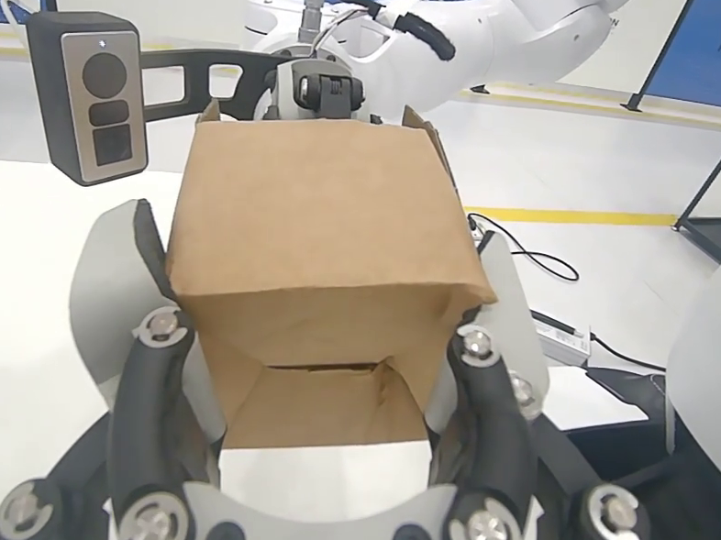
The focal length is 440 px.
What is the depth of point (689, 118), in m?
3.485
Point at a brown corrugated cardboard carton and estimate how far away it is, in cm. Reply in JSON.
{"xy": [326, 270], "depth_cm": 10.0}
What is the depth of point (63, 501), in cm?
7.1
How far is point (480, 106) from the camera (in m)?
2.961
